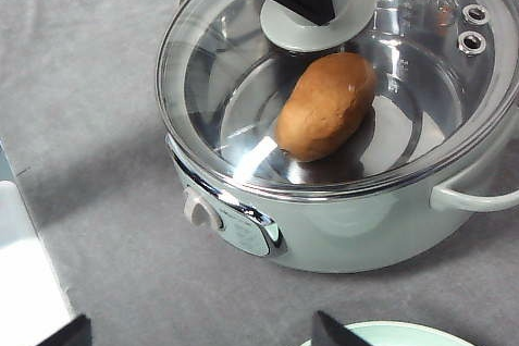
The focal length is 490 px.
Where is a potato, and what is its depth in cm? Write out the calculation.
Location: (326, 107)
Endpoints: (295, 157), (358, 55)
Apparent span = sqrt((358 - 295)^2 + (157 - 55)^2) = 120 px
Physical span: about 8.8 cm
Distance = focal length * physical span / apparent span = 490 * 8.8 / 120 = 35.9 cm
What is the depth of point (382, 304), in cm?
37.7
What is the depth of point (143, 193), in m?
0.489
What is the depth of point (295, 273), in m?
0.407
